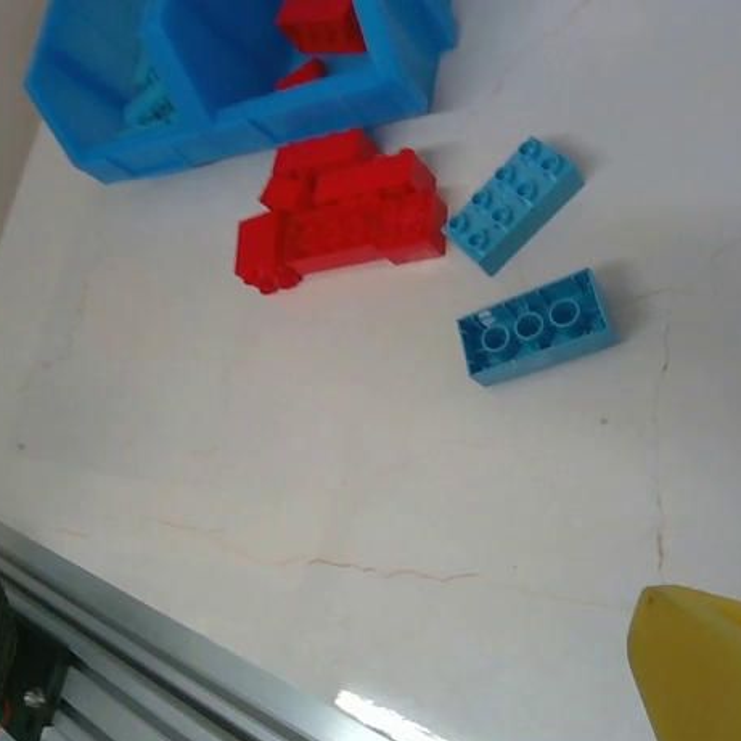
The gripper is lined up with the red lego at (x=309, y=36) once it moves 5 millimeters to the left and 93 millimeters up.
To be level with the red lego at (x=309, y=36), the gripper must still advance 424 millimeters.
